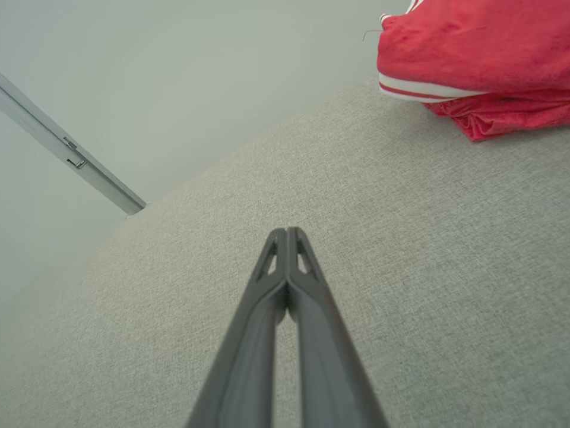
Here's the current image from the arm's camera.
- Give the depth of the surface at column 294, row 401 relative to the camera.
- Approx. 17.1 centimetres.
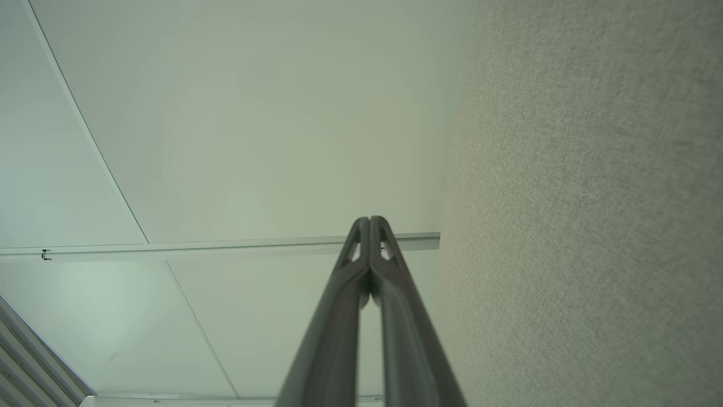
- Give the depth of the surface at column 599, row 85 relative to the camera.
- Approx. 12.7 centimetres.
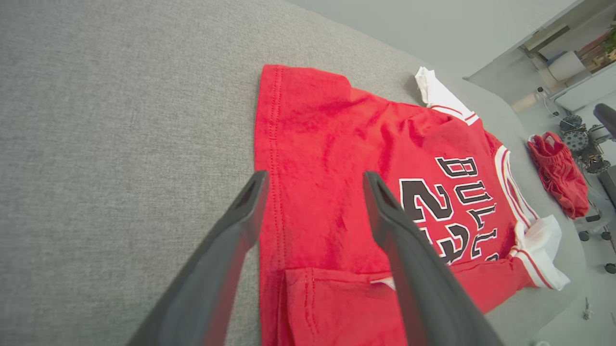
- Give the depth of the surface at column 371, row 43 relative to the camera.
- Approx. 35.5 centimetres.
